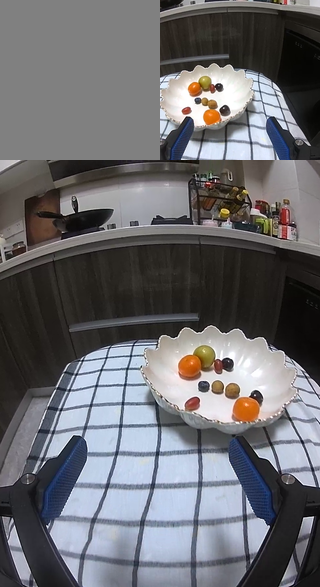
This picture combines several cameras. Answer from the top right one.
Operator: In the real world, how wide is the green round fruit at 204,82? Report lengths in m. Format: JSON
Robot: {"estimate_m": 0.042}
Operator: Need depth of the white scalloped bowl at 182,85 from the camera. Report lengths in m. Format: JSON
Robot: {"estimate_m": 0.405}
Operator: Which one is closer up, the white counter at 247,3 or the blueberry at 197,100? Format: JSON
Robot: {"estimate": "blueberry"}
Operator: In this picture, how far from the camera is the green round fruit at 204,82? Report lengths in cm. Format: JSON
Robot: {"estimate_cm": 39.6}
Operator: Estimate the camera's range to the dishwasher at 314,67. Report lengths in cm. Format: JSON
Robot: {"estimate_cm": 46.2}
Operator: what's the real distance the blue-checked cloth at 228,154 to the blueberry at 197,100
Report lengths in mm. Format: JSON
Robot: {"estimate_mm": 191}
